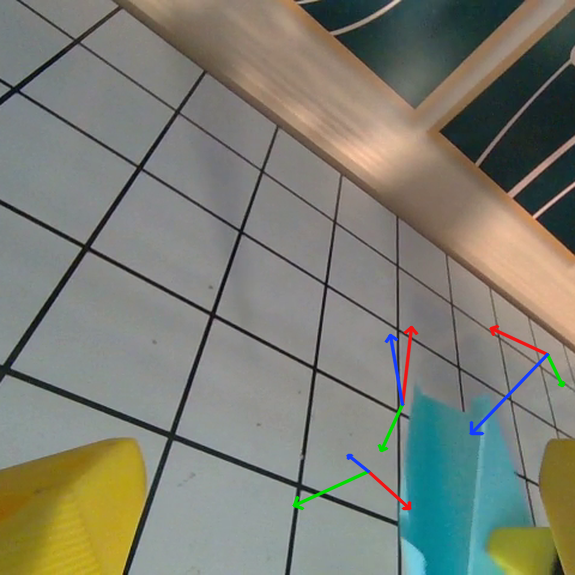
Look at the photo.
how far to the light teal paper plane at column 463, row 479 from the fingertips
20.2 cm

